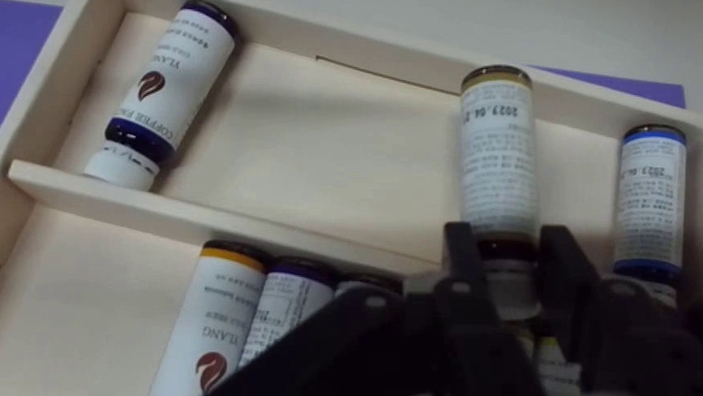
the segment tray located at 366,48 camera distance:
9.4 in
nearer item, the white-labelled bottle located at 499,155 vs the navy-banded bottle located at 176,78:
The white-labelled bottle
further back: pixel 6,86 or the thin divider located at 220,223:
Pixel 6,86
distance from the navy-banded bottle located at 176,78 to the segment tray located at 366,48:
2.9 in
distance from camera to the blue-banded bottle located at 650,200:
8.5 in
